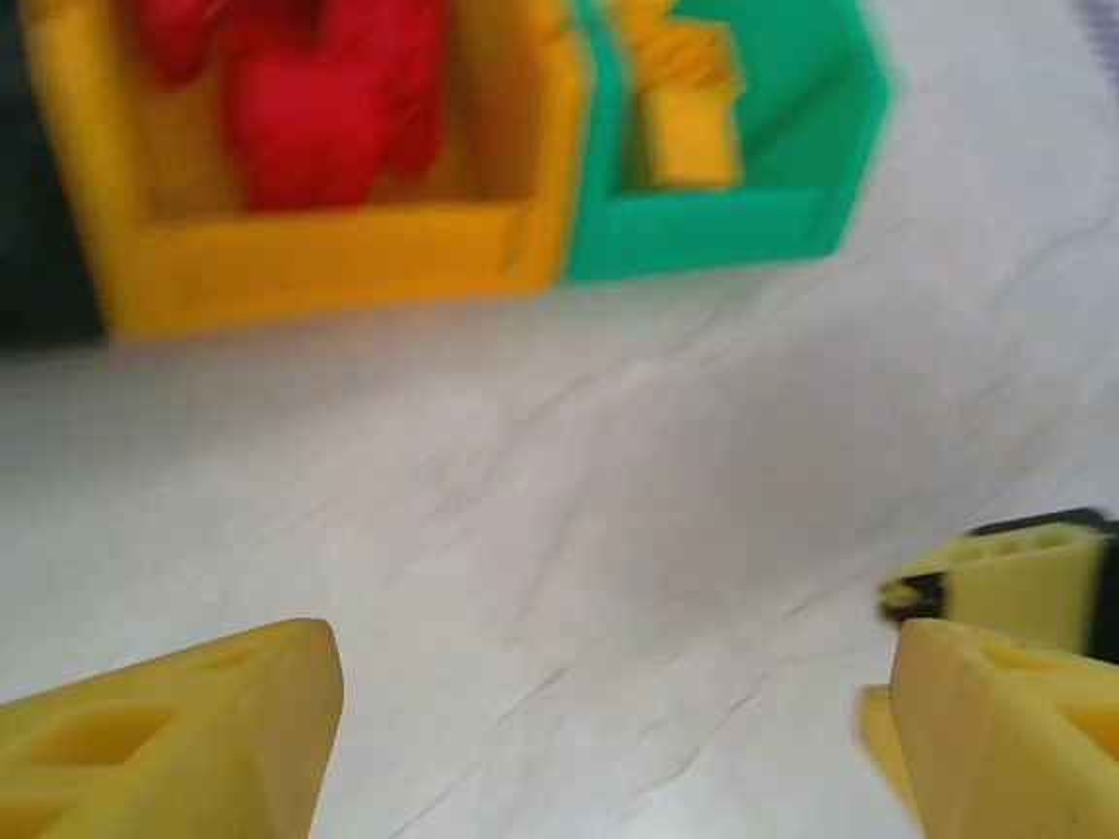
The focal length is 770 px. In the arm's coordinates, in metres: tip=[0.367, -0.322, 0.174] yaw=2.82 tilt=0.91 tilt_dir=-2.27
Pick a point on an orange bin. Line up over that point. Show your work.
Orange bin: pixel (290, 265)
Spot straight below the gripper: (394, 666)
Gap right in the picture ≈ -0.044 m
Gap up in the picture ≈ 0.098 m
Picture right, in the arm's axes = (cos(yaw), sin(yaw)) = (cos(2.82), sin(2.82)) = (-0.949, 0.316)
Picture up, in the arm's axes = (-sin(yaw), cos(yaw)) = (-0.316, -0.949)
Move = gap right × picture right + gap up × picture up = -0.044 × (-0.949, 0.316) + 0.098 × (-0.316, -0.949) = (0.011, -0.107) m
New position = tip + move = (0.367, -0.322) + (0.011, -0.107) = (0.378, -0.429) m
Length of the move = √(0.011² + (-0.107)²) = 0.108 m
Lined up before moving (within 0.02 m)? 0.108 ≥ 0.02, so no
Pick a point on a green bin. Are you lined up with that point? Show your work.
Green bin: pixel (719, 234)
Spot straight below the gripper: (394, 666)
Gap right in the picture ≈ 0.089 m
Gap up in the picture ≈ 0.140 m
Picture right, in the arm's axes = (cos(yaw), sin(yaw)) = (cos(2.82), sin(2.82)) = (-0.949, 0.316)
Picture up, in the arm's axes = (-sin(yaw), cos(yaw)) = (-0.316, -0.949)
Move = gap right × picture right + gap up × picture up = 0.089 × (-0.949, 0.316) + 0.140 × (-0.316, -0.949) = (-0.129, -0.105) m
New position = tip + move = (0.367, -0.322) + (-0.129, -0.105) = (0.238, -0.427) m
Length of the move = √((-0.129)² + (-0.105)²) = 0.166 m
Lined up (within 0.02 m)? 0.166 ≥ 0.02, so no
